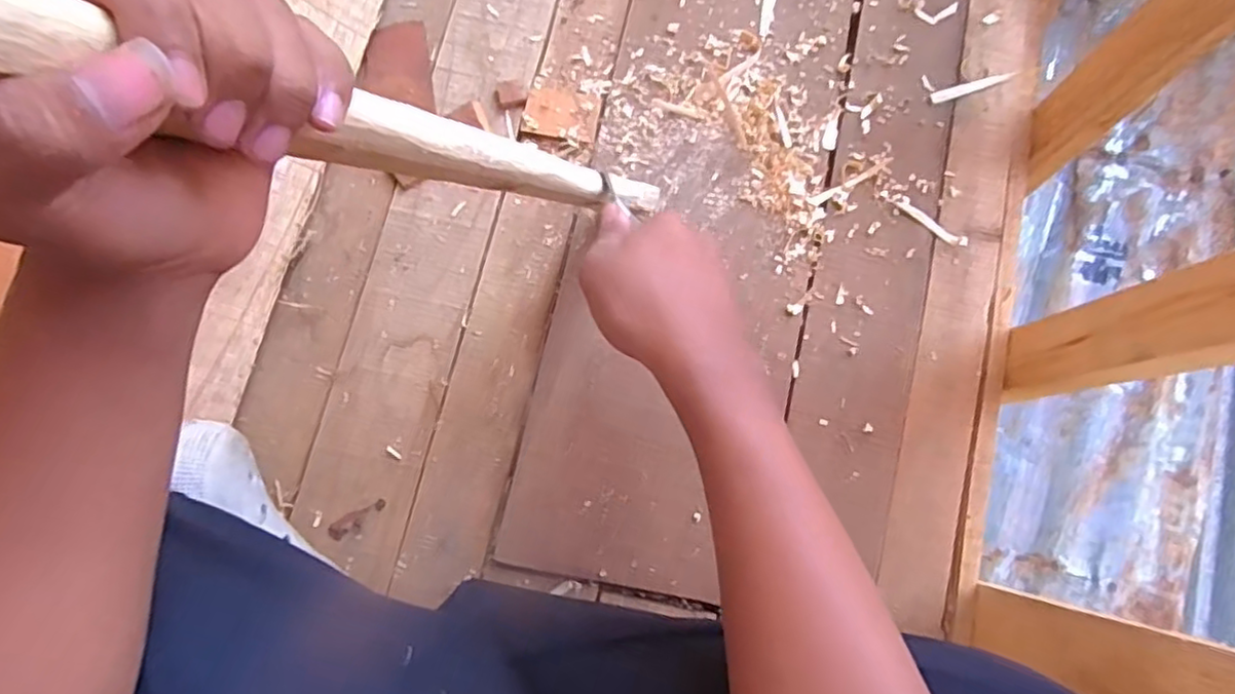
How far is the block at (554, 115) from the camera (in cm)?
56.3
